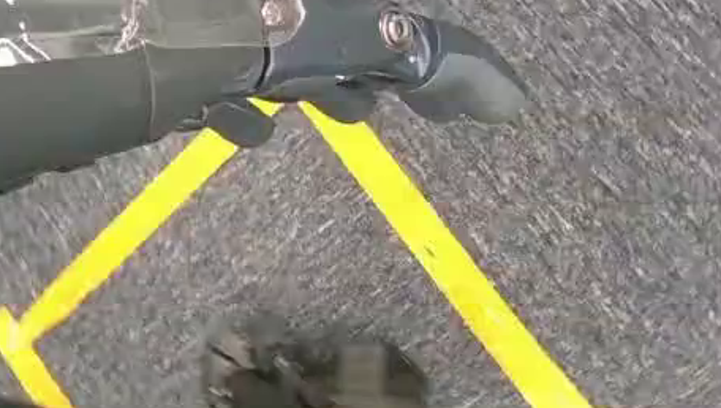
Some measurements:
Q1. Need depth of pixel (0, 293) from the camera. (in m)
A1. 0.790

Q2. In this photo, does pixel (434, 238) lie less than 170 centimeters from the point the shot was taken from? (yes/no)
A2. yes

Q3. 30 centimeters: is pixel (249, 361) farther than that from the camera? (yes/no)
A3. yes

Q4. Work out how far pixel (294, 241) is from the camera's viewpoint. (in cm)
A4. 72.3

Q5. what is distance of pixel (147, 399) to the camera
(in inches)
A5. 28.8

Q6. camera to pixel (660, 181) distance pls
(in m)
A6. 0.651

